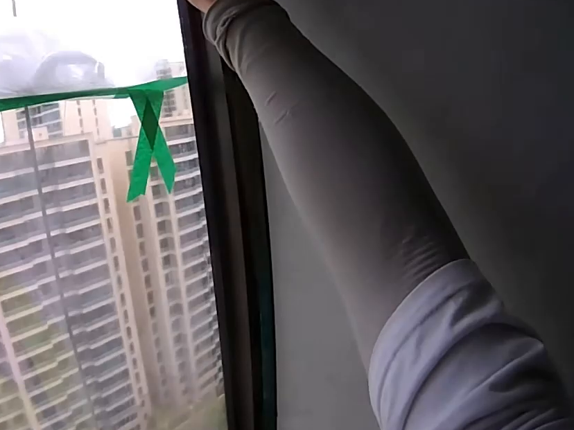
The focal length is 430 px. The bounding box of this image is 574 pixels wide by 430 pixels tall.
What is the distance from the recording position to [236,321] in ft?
1.635

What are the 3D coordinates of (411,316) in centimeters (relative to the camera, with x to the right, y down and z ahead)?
(6.5, 5.0, 20.6)

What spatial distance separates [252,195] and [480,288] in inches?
11.54

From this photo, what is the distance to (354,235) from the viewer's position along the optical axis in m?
0.250

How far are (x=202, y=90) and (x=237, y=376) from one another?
1.153ft

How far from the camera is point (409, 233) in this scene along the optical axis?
9.08 inches

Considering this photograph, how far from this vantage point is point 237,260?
18.79 inches

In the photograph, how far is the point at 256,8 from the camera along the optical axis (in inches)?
10.91

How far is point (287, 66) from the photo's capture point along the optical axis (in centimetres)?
26.7

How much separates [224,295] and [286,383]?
0.461 feet

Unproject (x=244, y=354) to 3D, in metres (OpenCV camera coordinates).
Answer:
(-0.046, 0.171, 0.505)

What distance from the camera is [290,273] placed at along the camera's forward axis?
1.539 feet

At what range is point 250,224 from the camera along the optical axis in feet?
1.528

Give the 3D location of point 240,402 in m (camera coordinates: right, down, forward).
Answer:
(-0.050, 0.247, 0.526)

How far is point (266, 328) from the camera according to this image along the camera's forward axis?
502 millimetres
